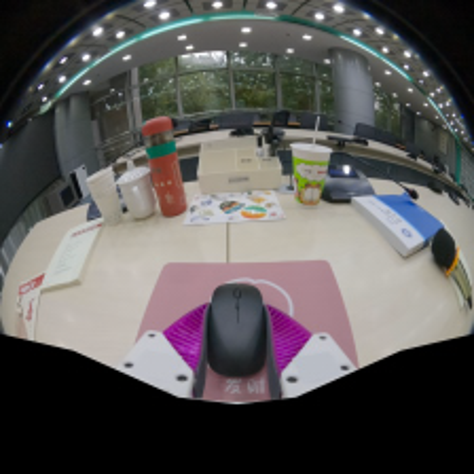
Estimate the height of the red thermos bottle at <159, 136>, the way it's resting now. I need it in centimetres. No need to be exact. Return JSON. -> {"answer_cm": 21}
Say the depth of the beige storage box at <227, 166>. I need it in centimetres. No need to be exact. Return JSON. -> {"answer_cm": 49}
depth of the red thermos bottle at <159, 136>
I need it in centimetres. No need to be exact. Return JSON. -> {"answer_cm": 30}
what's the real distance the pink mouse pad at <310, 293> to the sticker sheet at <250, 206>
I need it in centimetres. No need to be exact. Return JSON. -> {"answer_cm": 25}
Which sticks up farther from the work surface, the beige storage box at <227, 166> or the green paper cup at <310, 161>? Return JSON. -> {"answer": "green paper cup"}
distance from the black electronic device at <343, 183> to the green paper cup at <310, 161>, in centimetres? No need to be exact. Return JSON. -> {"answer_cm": 17}
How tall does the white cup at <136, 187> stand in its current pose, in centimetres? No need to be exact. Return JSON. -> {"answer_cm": 11}
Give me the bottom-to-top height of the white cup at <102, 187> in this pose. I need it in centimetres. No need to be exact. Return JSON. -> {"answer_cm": 13}
